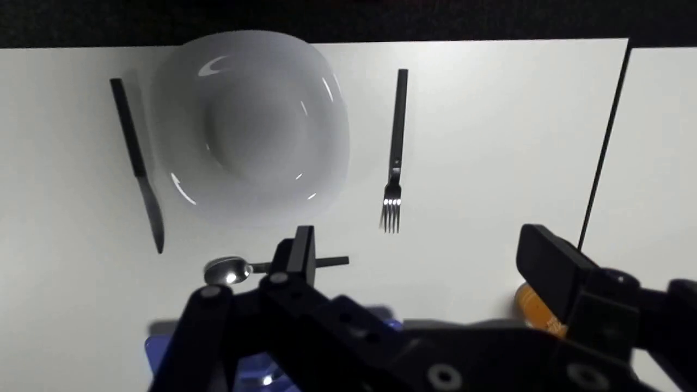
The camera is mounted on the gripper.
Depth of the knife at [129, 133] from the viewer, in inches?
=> 17.4
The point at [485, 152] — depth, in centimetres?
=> 45.6
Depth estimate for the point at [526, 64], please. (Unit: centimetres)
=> 42.0
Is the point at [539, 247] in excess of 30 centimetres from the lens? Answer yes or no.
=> no
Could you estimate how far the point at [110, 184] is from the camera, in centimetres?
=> 46.5
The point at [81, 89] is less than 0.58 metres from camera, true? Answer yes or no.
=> yes
